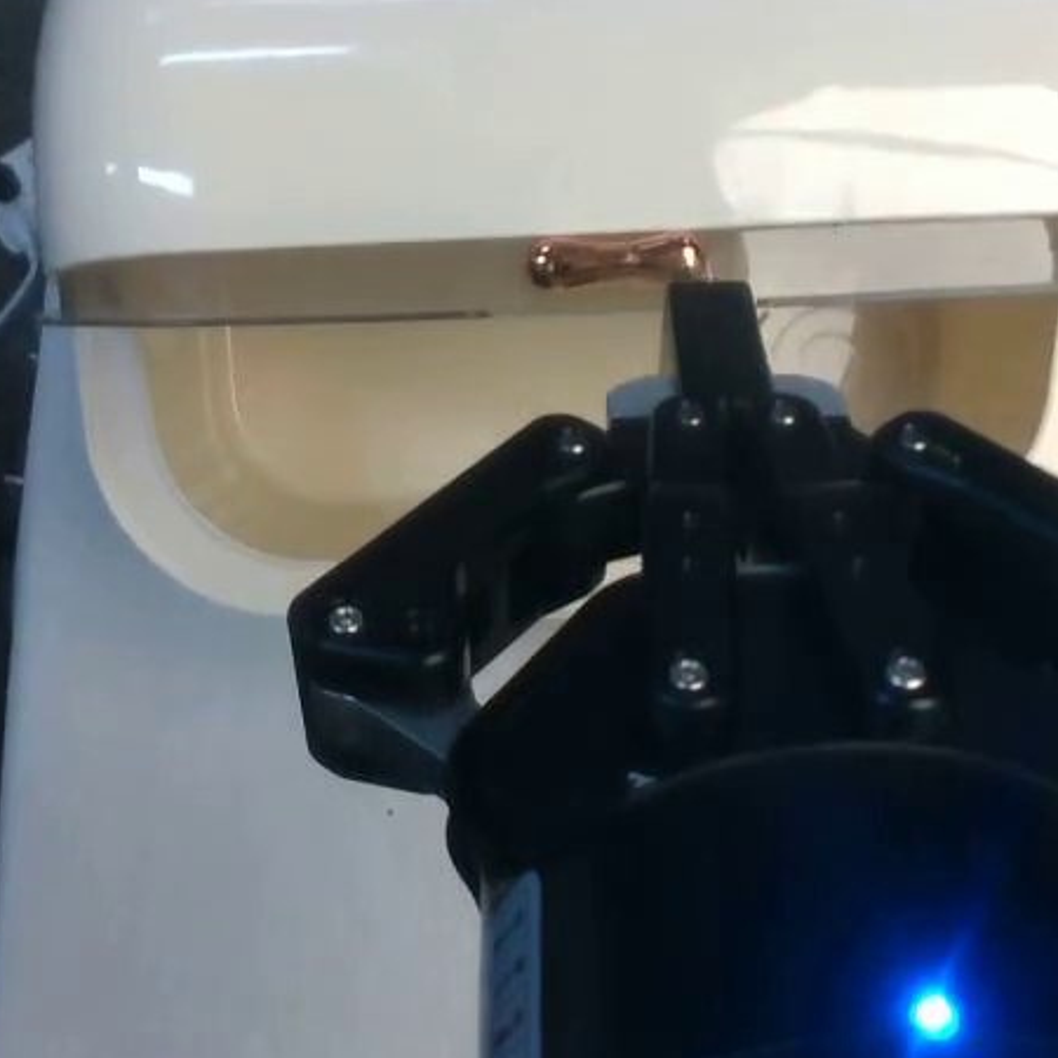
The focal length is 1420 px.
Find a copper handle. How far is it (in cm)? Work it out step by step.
Location: (617, 262)
Edges: (527, 265), (703, 255)
Size in the image = sqrt((703 - 527)^2 + (265 - 255)^2) = 176 px
Actual size ≈ 4.3 cm
Depth = focal length * actual size / size in the image = 1420 * 4.3 / 176 = 34.7 cm
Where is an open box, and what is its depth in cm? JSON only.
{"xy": [450, 426], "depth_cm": 63.0}
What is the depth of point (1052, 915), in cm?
11.1
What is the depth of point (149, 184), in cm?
35.7
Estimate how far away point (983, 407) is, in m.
0.531
